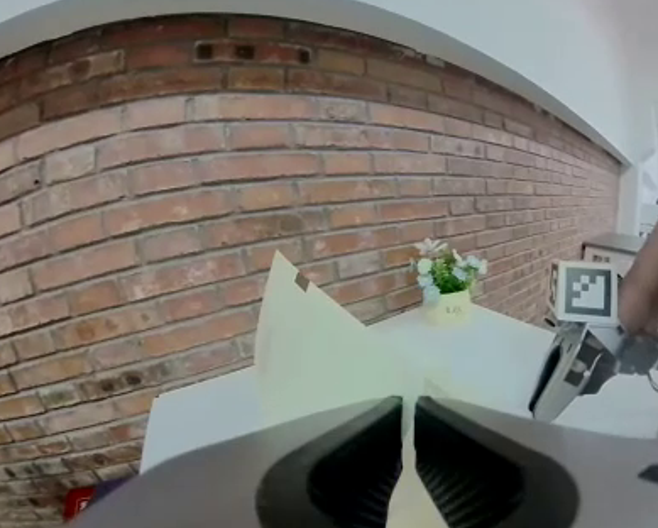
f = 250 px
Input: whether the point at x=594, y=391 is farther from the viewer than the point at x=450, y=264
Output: no
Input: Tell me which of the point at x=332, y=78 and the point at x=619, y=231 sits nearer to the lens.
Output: the point at x=332, y=78
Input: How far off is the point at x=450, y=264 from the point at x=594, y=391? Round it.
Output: 0.39 metres
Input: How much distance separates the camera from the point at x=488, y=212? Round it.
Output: 0.74 metres
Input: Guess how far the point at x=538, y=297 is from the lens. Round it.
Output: 0.99 metres
